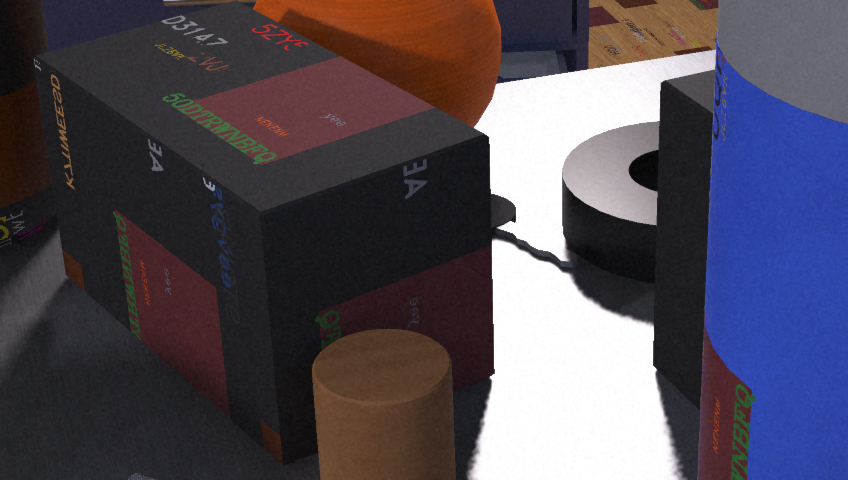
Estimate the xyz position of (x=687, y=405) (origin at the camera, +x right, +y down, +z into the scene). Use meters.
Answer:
(0.068, 0.043, 0.458)

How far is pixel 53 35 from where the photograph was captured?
1.78 m

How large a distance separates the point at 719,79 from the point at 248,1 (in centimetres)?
148.0

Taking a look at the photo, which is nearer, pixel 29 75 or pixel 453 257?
pixel 453 257

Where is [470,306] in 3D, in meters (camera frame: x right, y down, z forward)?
(0.012, 0.017, 0.458)

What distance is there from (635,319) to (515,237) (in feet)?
0.18

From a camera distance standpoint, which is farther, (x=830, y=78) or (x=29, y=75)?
(x=29, y=75)

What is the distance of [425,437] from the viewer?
1.356 ft

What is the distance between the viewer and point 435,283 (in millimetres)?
448

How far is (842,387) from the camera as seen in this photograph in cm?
27.3

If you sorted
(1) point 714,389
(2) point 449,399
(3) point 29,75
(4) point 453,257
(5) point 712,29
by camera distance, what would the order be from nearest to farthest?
(1) point 714,389, (2) point 449,399, (4) point 453,257, (3) point 29,75, (5) point 712,29

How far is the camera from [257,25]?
0.51 m

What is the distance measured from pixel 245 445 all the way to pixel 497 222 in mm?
129

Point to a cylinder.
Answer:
[384, 407]

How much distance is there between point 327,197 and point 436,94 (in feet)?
0.45

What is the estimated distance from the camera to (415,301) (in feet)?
1.46

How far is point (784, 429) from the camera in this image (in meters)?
0.28

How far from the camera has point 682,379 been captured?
460 millimetres
